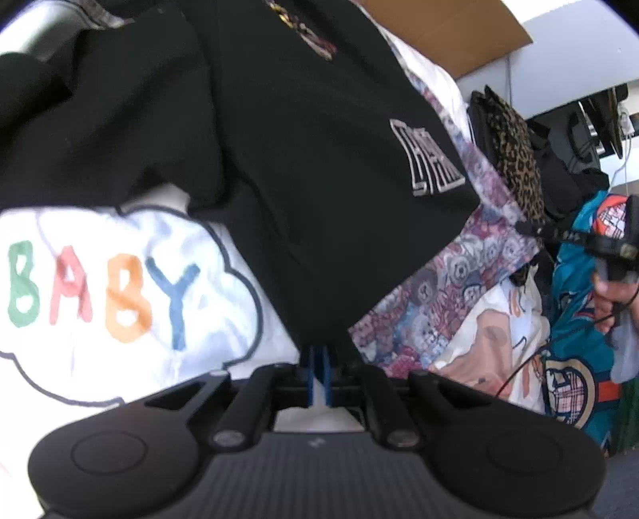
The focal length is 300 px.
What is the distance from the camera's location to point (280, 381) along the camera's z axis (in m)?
0.100

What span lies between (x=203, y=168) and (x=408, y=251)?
16.2 centimetres

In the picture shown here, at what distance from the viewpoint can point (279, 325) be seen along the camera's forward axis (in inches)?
6.08

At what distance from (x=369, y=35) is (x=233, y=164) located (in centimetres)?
27.3

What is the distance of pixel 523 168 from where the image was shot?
0.390 m

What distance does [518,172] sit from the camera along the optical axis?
0.388 metres

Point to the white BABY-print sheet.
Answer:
(120,288)

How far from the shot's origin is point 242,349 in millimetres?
139

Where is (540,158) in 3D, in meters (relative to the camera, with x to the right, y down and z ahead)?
(0.557, -0.307, 0.523)

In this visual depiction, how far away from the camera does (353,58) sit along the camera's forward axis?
0.253m

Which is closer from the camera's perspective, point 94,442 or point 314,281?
point 94,442

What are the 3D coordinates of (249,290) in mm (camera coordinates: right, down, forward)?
(-35, 4, 149)

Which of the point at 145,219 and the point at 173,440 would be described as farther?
the point at 145,219

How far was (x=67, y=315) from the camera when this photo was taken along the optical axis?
94 millimetres

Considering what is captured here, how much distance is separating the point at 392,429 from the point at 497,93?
705 millimetres

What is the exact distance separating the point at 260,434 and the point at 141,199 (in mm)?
125

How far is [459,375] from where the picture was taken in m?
0.236
